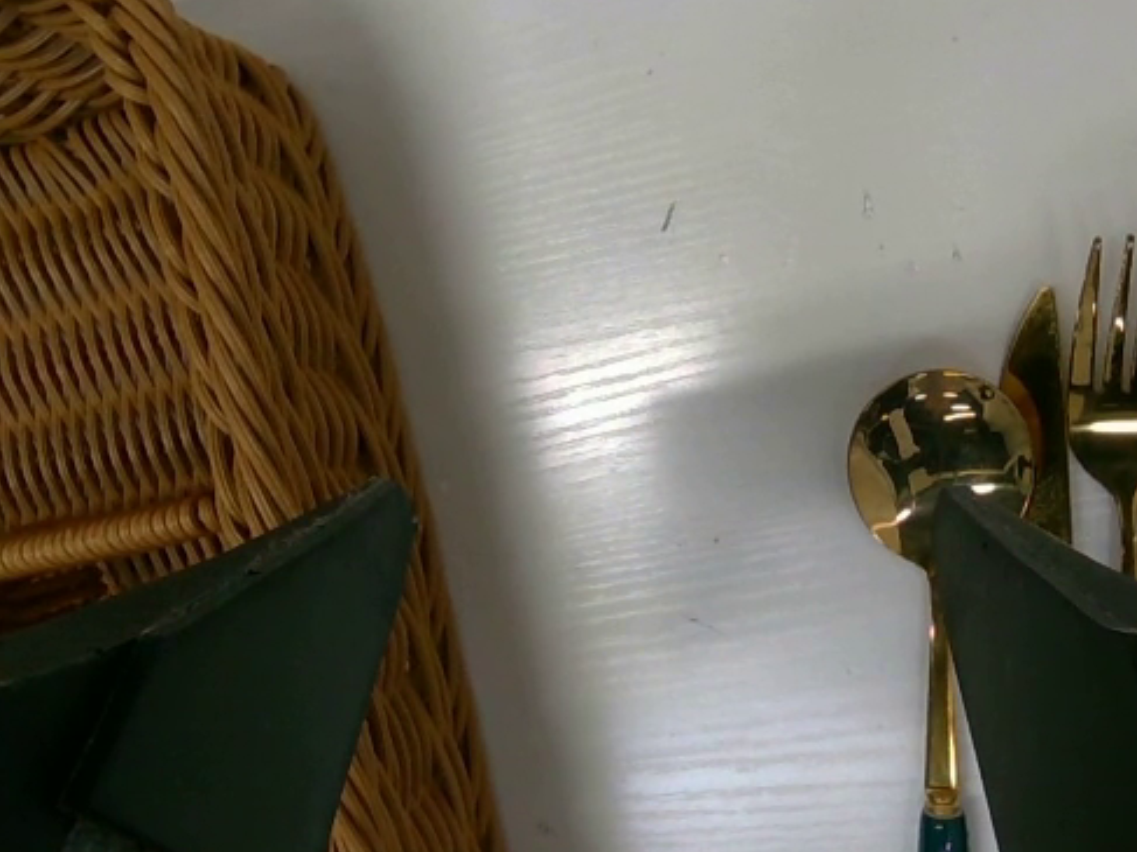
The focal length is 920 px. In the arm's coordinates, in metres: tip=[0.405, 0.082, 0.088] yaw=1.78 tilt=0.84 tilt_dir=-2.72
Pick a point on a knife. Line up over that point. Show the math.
Knife: pixel (1033, 369)
Where the gripper would land: (750, 453)
Error right in the picture ≈ 0.064 m
Error up in the picture ≈ 0.020 m
Picture right, in the arm's axes = (cos(yaw), sin(yaw)) = (cos(1.78), sin(1.78)) = (-0.208, 0.978)
Picture up, in the arm's axes = (-sin(yaw), cos(yaw)) = (-0.978, -0.208)
Move = error right * picture right + error up * picture up = 0.064 * (-0.208, 0.978) + 0.020 * (-0.978, -0.208) = (-0.033, 0.058) m
Target = tip + move = (0.405, 0.082) + (-0.033, 0.058) = (0.372, 0.140) m
Distance to move = sqrt((-0.033)^2 + 0.058^2) = 0.067 m
Lined up to begin with (within 0.02 m)? 0.067 >= 0.02, so no
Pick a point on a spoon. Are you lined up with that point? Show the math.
Spoon: pixel (932, 430)
Where the gripper would land: (750, 453)
Error right in the picture ≈ 0.042 m
Error up in the picture ≈ 0.010 m
Picture right, in the arm's axes = (cos(yaw), sin(yaw)) = (cos(1.78), sin(1.78)) = (-0.208, 0.978)
Picture up, in the arm's axes = (-sin(yaw), cos(yaw)) = (-0.978, -0.208)
Move = error right * picture right + error up * picture up = 0.042 * (-0.208, 0.978) + 0.010 * (-0.978, -0.208) = (-0.019, 0.039) m
Target = tip + move = (0.405, 0.082) + (-0.019, 0.039) = (0.386, 0.121) m
Distance to move = sqrt((-0.019)^2 + 0.039^2) = 0.043 m
Lined up (within 0.02 m)? 0.043 >= 0.02, so no
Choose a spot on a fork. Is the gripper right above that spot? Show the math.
Fork: pixel (1119, 416)
Where the gripper would land: (750, 453)
Error right in the picture ≈ 0.081 m
Error up in the picture ≈ 0.010 m
Picture right, in the arm's axes = (cos(yaw), sin(yaw)) = (cos(1.78), sin(1.78)) = (-0.208, 0.978)
Picture up, in the arm's axes = (-sin(yaw), cos(yaw)) = (-0.978, -0.208)
Move = error right * picture right + error up * picture up = 0.081 * (-0.208, 0.978) + 0.010 * (-0.978, -0.208) = (-0.027, 0.077) m
Target = tip + move = (0.405, 0.082) + (-0.027, 0.077) = (0.378, 0.159) m
Distance to move = sqrt((-0.027)^2 + 0.077^2) = 0.082 m
Lined up (within 0.02 m)? 0.082 >= 0.02, so no
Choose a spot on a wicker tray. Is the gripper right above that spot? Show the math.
Wicker tray: pixel (164, 376)
Where the gripper would land: (750, 453)
Error right in the picture ≈ -0.157 m
Error up in the picture ≈ 0.018 m
Picture right, in the arm's axes = (cos(yaw), sin(yaw)) = (cos(1.78), sin(1.78)) = (-0.208, 0.978)
Picture up, in the arm's axes = (-sin(yaw), cos(yaw)) = (-0.978, -0.208)
Move = error right * picture right + error up * picture up = -0.157 * (-0.208, 0.978) + 0.018 * (-0.978, -0.208) = (0.015, -0.157) m
Target = tip + move = (0.405, 0.082) + (0.015, -0.157) = (0.420, -0.075) m
Distance to move = sqrt(0.015^2 + (-0.157)^2) = 0.158 m
Lined up (within 0.02 m)? 0.158 >= 0.02, so no
